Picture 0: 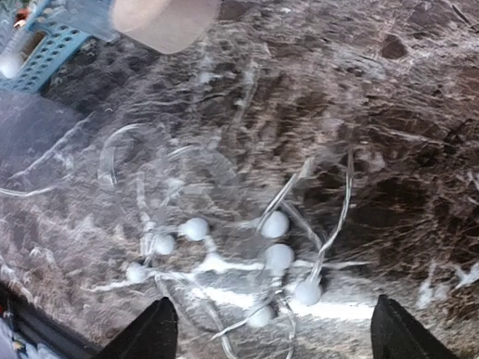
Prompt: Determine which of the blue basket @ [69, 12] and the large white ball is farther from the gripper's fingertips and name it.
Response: The blue basket

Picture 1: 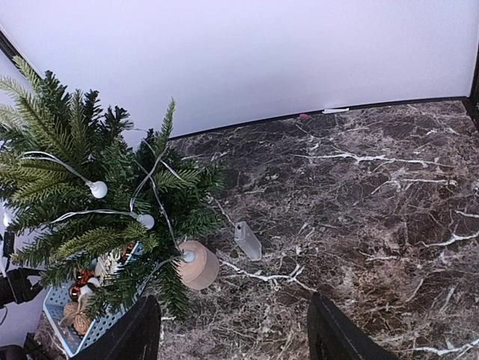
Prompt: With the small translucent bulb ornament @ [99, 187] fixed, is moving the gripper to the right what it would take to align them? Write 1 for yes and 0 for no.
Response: 0

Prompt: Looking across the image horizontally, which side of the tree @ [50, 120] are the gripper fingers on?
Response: Right

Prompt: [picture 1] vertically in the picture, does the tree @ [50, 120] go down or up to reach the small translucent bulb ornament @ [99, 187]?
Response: Down

